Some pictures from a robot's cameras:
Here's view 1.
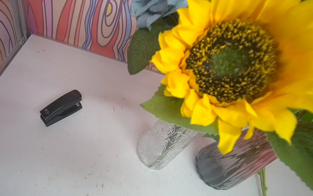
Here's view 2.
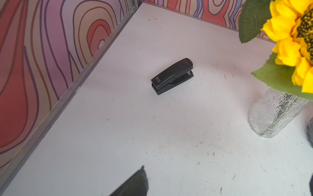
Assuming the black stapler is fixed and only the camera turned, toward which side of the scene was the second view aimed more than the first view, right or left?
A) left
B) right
A
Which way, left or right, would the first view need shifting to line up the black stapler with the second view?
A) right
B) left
A
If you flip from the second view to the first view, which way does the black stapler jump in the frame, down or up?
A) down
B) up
A
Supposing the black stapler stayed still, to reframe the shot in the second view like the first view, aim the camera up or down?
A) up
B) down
A
